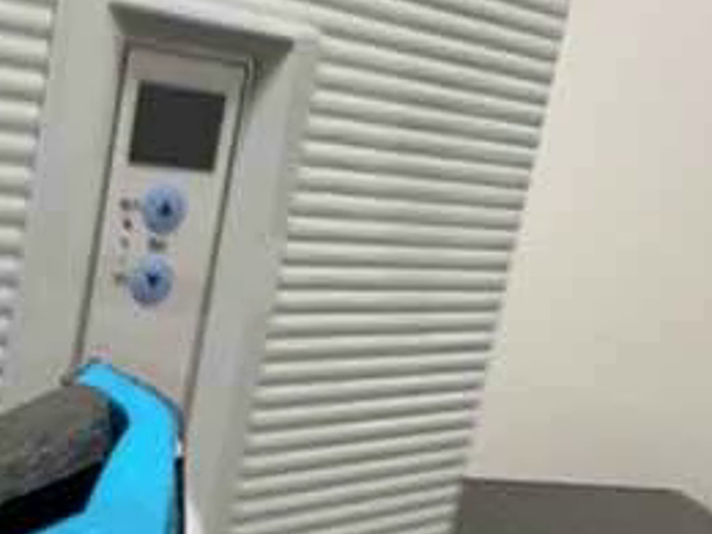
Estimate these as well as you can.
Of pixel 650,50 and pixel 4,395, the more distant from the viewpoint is pixel 650,50.
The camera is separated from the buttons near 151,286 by 307 mm.
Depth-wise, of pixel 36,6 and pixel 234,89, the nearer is pixel 36,6.
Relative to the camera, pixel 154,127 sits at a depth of 295 mm.
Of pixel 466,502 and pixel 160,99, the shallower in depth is pixel 160,99.
